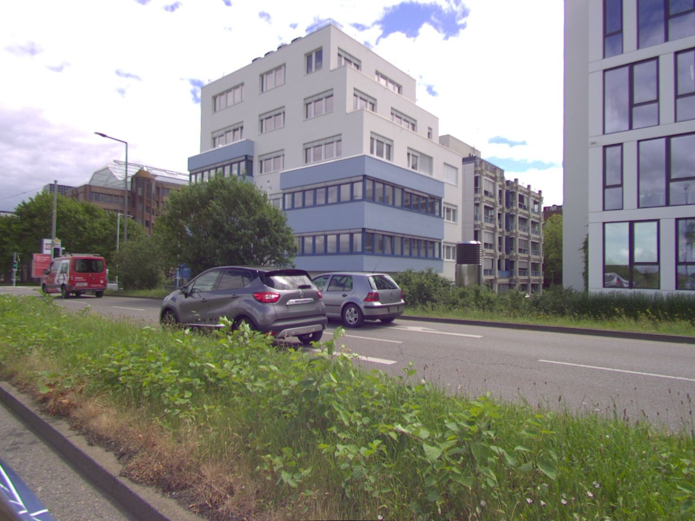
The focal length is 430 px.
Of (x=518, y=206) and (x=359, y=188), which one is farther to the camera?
(x=518, y=206)

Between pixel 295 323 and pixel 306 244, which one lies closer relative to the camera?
pixel 295 323

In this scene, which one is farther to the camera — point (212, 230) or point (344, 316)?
point (212, 230)

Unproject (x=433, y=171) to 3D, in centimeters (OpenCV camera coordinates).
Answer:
(778, -785, 3916)

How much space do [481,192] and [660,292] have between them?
40.7 meters

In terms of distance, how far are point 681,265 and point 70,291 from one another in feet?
97.7

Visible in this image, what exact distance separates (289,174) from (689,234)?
26.3m

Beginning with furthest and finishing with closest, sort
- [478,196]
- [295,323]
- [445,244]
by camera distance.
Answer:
[478,196] > [445,244] > [295,323]

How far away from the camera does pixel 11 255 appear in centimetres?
6297

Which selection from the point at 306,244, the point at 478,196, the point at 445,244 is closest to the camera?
the point at 306,244

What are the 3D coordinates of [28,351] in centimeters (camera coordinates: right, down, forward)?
(-423, 118, 575)

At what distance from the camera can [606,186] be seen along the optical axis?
20212mm

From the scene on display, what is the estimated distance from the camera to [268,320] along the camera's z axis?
721 cm

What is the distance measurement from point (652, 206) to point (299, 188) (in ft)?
77.1

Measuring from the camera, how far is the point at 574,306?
19.8 meters

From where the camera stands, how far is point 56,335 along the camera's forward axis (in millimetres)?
6558

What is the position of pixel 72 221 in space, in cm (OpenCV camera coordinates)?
(-4118, -574, 6482)

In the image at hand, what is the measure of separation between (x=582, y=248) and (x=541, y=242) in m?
54.6

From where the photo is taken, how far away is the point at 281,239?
71.9ft

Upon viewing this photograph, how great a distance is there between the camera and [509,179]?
6750cm

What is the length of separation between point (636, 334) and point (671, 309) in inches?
425

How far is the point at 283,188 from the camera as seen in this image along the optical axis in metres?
35.6

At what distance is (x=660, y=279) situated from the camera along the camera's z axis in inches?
736
